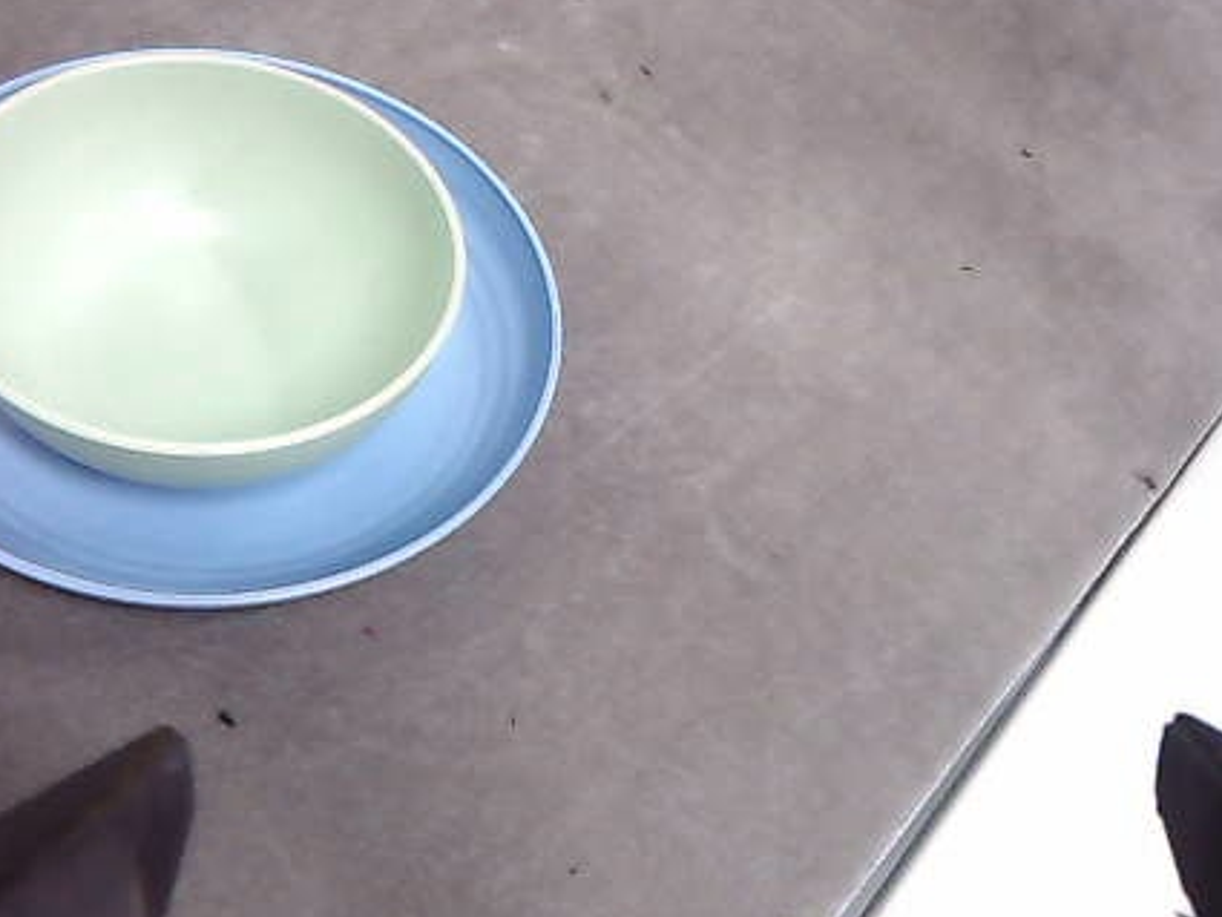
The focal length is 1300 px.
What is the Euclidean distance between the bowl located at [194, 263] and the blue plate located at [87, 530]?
Straight line: 9.9 cm.

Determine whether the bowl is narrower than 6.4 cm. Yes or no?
No

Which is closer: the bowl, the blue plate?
The blue plate is in front.

